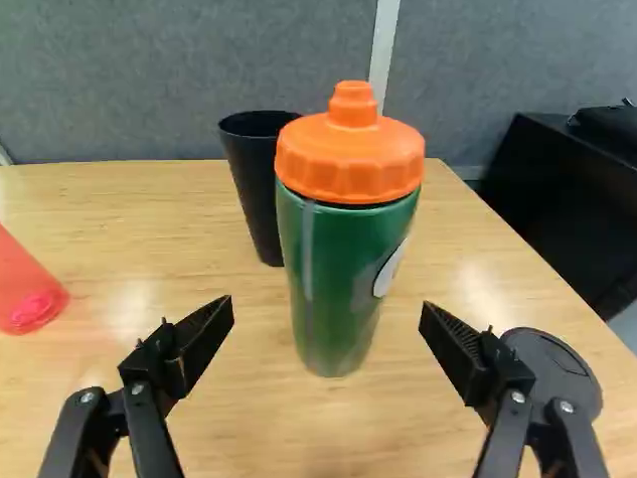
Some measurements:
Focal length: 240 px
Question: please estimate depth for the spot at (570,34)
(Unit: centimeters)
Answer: 46.1 cm.

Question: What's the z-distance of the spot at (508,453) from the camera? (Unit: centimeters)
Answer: 7.7 cm.

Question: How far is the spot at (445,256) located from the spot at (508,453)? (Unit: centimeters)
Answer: 28.1 cm.

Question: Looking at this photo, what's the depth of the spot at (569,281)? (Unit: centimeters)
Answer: 43.4 cm.

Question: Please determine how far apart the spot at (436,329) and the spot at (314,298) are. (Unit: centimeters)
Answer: 8.6 cm.

